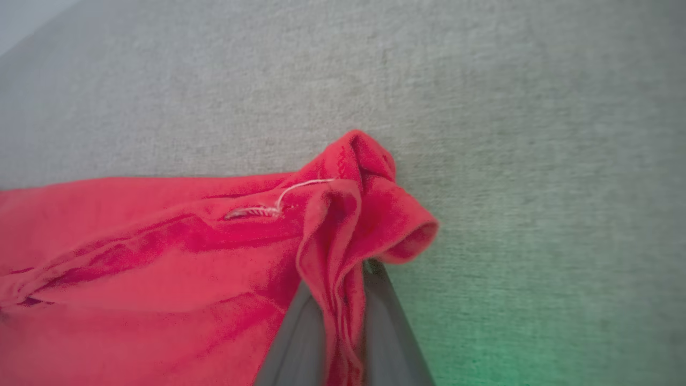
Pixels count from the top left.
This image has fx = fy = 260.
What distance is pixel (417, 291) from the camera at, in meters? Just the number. 0.094
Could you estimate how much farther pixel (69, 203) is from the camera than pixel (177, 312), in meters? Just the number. 0.044
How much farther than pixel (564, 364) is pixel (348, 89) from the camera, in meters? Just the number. 0.038
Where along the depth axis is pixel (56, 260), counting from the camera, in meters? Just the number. 0.145
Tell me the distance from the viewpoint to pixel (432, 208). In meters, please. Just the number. 0.096
